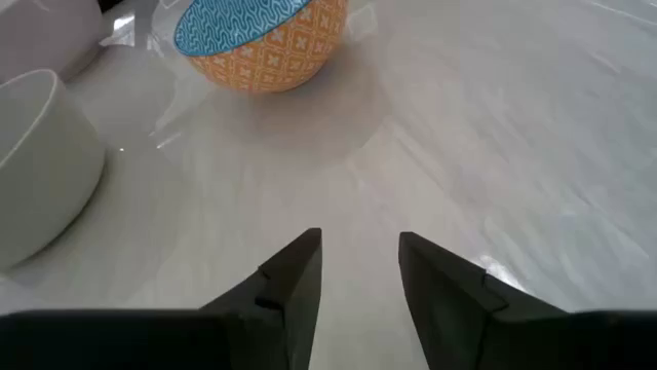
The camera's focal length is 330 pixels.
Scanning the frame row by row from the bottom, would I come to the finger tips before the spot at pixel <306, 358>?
no
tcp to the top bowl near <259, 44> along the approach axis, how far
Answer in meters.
0.107
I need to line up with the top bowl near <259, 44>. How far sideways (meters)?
0.050 left
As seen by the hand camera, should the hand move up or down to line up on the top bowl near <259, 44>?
up
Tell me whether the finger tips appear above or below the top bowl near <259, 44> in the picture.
below
